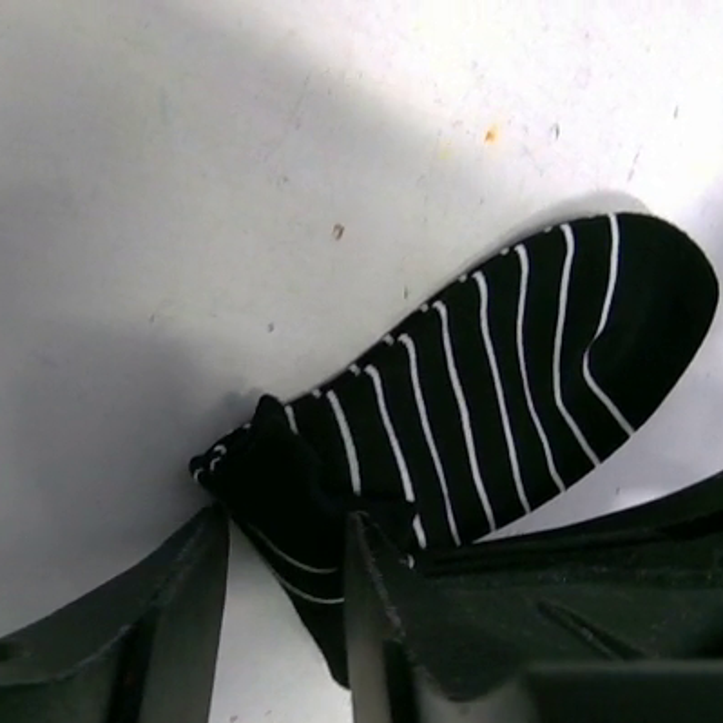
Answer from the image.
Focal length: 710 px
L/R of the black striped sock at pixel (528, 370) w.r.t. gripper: Right
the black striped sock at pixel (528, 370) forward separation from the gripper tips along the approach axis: 5.2 centimeters
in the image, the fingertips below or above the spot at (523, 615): Above
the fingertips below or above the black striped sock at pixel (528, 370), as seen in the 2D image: Below
